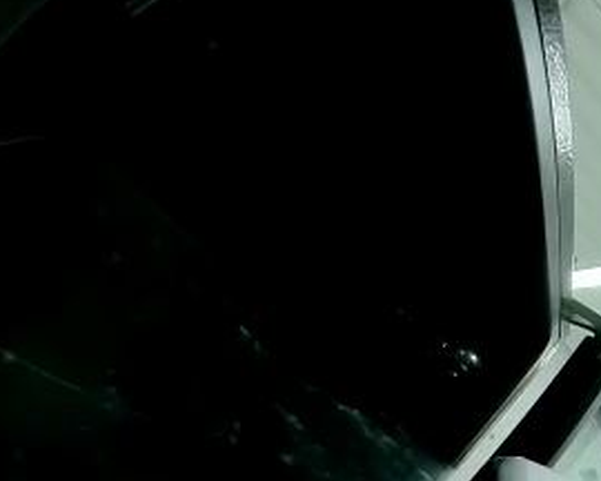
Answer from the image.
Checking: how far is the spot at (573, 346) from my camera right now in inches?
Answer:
roughly 8.6 inches
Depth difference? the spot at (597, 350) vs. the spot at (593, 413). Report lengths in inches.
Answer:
roughly 1.0 inches
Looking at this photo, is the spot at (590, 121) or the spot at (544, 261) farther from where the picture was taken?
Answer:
the spot at (590, 121)
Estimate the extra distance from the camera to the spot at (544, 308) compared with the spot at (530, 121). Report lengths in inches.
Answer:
roughly 2.8 inches
